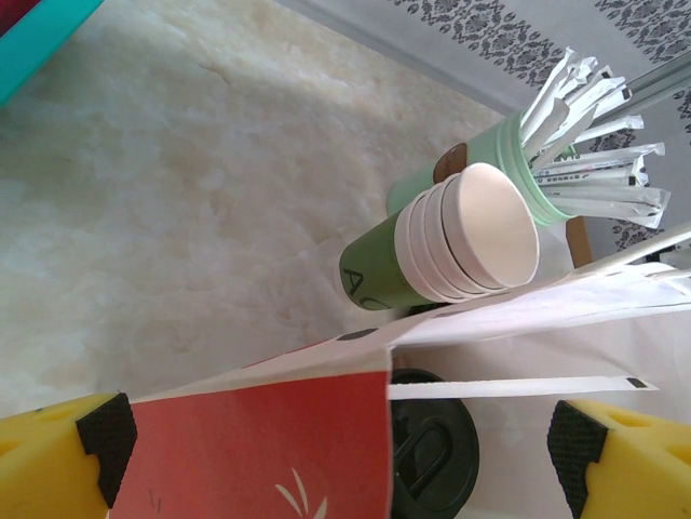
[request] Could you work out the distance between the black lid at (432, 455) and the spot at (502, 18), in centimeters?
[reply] 54.7
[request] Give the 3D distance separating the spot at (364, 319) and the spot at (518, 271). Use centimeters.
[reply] 15.4
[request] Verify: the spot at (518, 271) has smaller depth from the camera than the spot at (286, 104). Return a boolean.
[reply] true
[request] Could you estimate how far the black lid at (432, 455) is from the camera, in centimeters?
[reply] 23.2
